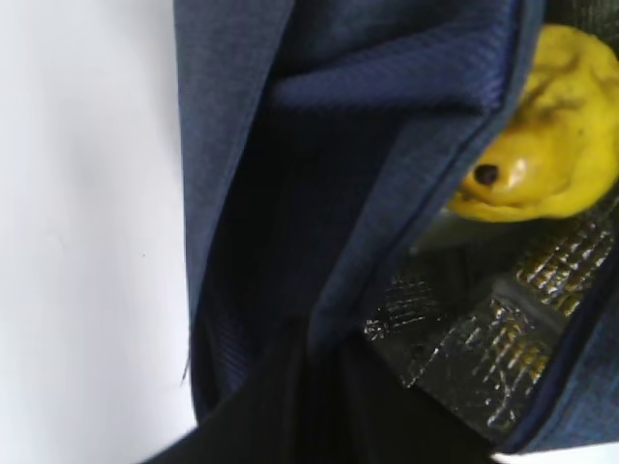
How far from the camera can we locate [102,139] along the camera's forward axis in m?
0.287

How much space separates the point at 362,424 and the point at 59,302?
0.279 metres

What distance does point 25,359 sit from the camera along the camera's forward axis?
30.1cm

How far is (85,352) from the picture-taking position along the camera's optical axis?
0.985 ft

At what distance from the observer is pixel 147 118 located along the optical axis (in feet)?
0.935

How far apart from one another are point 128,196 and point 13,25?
119 mm

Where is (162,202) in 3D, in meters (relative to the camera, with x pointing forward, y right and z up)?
(0.290, -0.090, 0.008)

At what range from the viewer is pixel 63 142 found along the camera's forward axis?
28.7 cm

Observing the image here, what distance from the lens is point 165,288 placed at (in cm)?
29.6

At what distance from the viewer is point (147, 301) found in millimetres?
297

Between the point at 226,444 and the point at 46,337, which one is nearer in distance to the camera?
the point at 226,444

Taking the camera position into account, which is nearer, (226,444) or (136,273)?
(226,444)

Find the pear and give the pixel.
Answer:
[551, 134]

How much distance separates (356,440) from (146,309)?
0.254 m

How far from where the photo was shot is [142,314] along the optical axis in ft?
0.976

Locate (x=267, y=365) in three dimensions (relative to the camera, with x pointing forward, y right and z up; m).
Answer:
(0.091, -0.008, -0.028)

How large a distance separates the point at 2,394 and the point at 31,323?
5.1cm

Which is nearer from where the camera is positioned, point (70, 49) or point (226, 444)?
point (226, 444)
